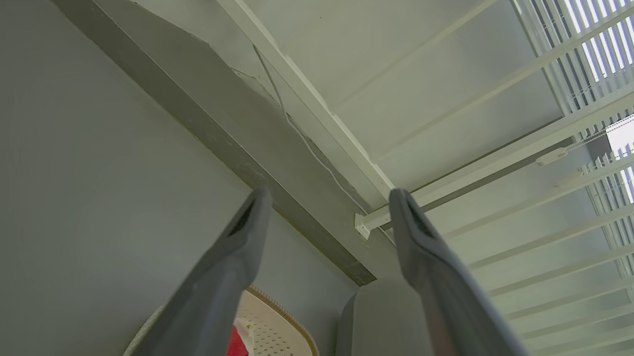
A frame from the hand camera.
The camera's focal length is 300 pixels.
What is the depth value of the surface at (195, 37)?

82.7 centimeters

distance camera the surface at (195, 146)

73.2 centimeters

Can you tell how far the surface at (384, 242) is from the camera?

117.2 centimeters

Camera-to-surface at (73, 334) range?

38.5 centimeters

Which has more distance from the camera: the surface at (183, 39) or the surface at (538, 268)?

The surface at (538, 268)

